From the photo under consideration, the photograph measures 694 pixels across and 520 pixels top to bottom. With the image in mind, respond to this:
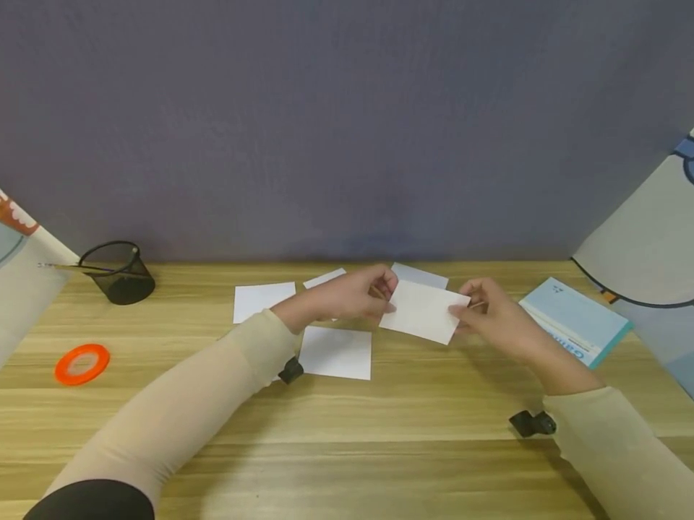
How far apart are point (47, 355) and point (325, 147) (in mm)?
546

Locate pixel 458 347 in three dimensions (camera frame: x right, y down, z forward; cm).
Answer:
(17.5, 15.4, 54.7)

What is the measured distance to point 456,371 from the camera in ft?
1.69

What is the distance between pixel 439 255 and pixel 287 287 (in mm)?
307

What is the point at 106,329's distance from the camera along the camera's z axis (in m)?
0.53

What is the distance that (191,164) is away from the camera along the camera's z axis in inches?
18.18

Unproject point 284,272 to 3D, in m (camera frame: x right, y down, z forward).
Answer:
(-0.118, 0.026, 0.627)

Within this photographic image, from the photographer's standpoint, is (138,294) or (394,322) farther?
(138,294)

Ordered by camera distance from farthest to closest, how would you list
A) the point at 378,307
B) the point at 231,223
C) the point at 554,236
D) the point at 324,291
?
1. the point at 554,236
2. the point at 231,223
3. the point at 378,307
4. the point at 324,291

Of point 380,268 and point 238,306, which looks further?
point 238,306

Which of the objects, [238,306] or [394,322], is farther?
[238,306]

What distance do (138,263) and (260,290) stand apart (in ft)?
0.72

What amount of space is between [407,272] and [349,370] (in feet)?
0.86

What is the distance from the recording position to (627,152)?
0.52 metres

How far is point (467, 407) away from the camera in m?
0.48

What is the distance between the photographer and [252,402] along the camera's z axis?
46.0 centimetres

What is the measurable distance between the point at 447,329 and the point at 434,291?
0.07 m

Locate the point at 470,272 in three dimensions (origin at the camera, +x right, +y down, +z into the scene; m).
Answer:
(0.243, 0.027, 0.686)

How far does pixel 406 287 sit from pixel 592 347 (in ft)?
1.08

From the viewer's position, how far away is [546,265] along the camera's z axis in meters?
0.72

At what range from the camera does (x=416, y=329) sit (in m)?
0.50

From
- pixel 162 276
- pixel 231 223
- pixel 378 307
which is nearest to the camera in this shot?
pixel 378 307

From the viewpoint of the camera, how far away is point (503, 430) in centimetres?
45.5
